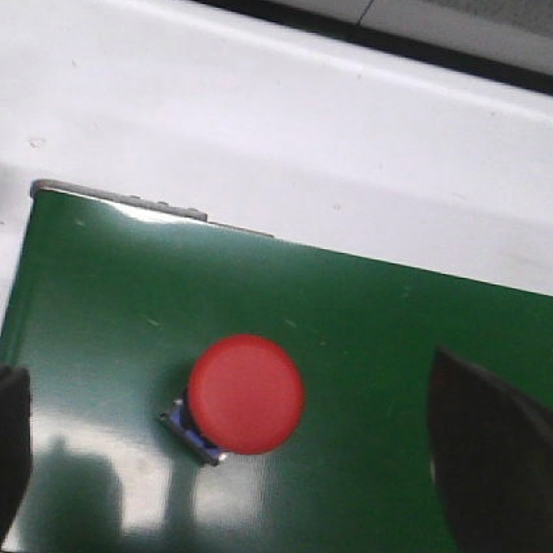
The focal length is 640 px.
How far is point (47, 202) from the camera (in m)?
0.29
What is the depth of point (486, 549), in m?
0.10
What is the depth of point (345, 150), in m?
0.41
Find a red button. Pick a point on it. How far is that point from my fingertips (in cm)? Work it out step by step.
Where the fingertips would meet: at (227, 444), depth ≈ 11.6 cm
Red button: at (245, 384), depth ≈ 21.0 cm
Forward = object depth − fingertip depth = 21.0 − 11.6 = 9.4 cm
Right of the fingertips ≈ 0.5 cm
Down from the fingertips ≈ 0.7 cm
Straight-line distance = √(forward² + right² + down²) = √(9.4² + 0.5² + 0.7²) = 9.4 cm
